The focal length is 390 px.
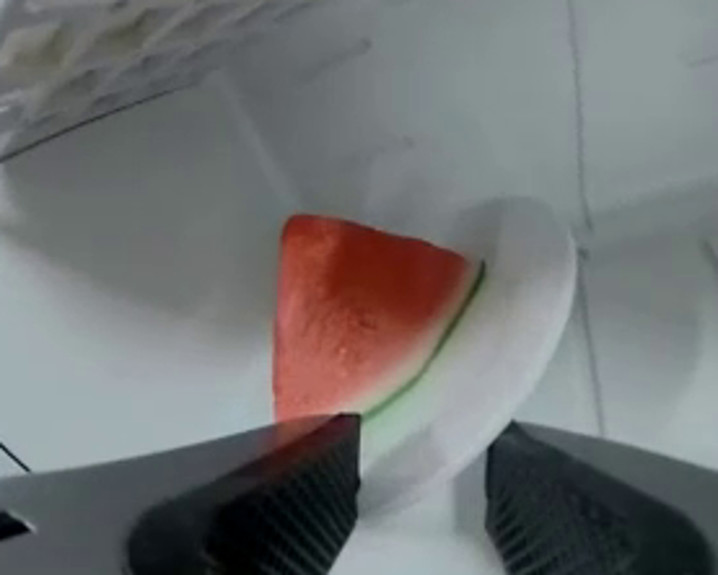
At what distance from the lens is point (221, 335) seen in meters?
0.215

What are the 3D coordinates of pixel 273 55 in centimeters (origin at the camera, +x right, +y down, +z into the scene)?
(-5.4, -13.5, 20.7)

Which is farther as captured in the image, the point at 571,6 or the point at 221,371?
the point at 221,371

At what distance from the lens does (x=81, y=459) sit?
0.514ft

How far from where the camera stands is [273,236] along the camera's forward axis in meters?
0.250

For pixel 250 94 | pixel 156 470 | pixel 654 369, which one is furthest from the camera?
pixel 250 94

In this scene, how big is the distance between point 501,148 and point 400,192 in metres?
0.068

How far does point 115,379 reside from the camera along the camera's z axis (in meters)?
0.169

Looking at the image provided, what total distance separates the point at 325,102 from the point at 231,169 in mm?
70

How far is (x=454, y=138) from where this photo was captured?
0.661 feet

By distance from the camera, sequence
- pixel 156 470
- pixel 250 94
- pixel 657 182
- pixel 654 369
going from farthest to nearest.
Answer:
pixel 250 94 → pixel 657 182 → pixel 654 369 → pixel 156 470

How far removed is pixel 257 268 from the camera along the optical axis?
9.38 inches

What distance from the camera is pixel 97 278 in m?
0.167

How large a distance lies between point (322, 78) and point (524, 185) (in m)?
0.133

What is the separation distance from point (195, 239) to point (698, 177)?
0.903 ft

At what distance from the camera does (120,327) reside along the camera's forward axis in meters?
0.173

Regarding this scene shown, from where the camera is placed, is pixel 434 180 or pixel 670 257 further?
pixel 434 180

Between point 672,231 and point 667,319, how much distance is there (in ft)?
0.177

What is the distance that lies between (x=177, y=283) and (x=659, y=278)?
0.229 metres

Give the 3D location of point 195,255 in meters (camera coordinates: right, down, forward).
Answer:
(-0.089, -0.016, 0.209)

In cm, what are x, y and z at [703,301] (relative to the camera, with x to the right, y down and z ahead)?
(13.1, 0.9, 11.6)

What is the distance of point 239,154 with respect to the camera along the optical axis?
0.235 metres
